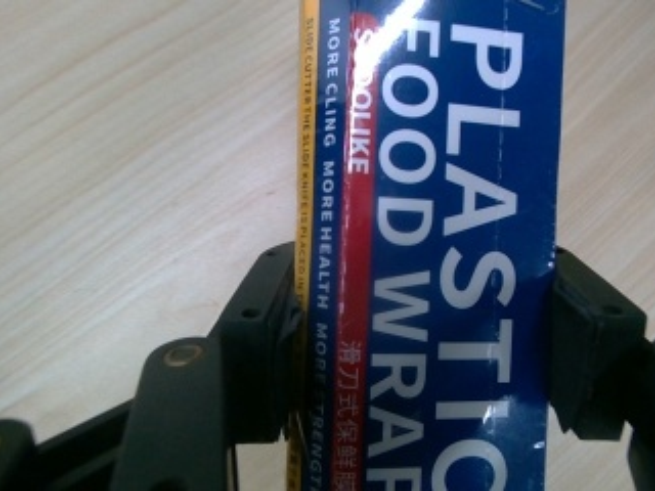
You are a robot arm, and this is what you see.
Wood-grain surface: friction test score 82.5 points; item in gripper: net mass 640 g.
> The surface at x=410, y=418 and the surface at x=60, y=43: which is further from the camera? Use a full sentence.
Out of the surface at x=410, y=418 and the surface at x=60, y=43, the one further from the camera is the surface at x=60, y=43.
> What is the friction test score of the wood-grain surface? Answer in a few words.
82.5 points
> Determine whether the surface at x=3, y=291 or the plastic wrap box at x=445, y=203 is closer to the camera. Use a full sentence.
Between the plastic wrap box at x=445, y=203 and the surface at x=3, y=291, the nearer to the camera turns out to be the plastic wrap box at x=445, y=203.
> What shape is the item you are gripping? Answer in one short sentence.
It is a long rectangular block shape.
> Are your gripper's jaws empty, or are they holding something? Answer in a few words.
Holding something
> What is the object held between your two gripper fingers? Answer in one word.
Box
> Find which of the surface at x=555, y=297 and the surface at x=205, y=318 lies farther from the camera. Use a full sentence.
Depth comparison of the surface at x=555, y=297 and the surface at x=205, y=318: the farther is the surface at x=205, y=318.
